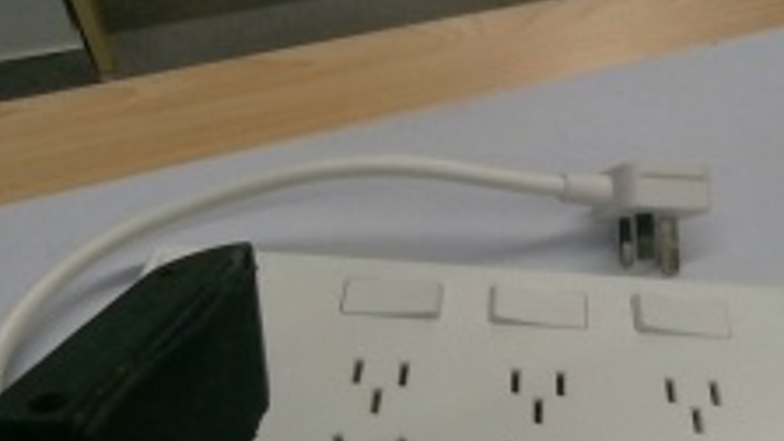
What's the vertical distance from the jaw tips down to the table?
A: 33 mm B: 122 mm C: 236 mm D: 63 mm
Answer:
B
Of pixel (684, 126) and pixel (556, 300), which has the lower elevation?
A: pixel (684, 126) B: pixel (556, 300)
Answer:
A
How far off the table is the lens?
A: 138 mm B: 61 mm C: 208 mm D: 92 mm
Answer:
C
